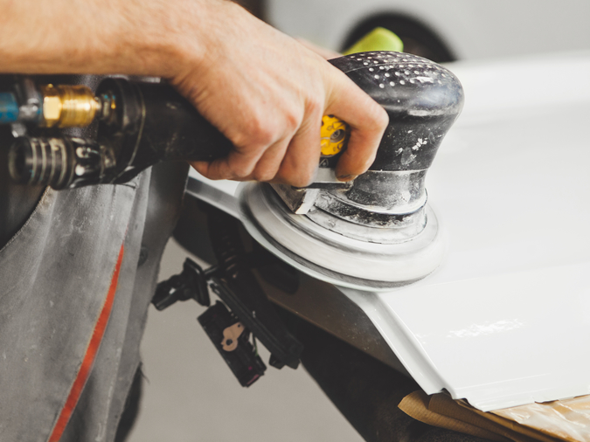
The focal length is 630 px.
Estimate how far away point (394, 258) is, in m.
0.520
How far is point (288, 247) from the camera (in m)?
0.528
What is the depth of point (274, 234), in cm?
53.4
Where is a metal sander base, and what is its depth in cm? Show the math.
Location: (336, 246)
Endpoints: (242, 220), (434, 269)
Size in pixels = √((434 - 242)² + (269 - 220)²) = 198 px
Physical size ≈ 16.4 cm
Distance = focal length × physical size / size in pixels = 630 × 16.4 / 198 = 52.2 cm
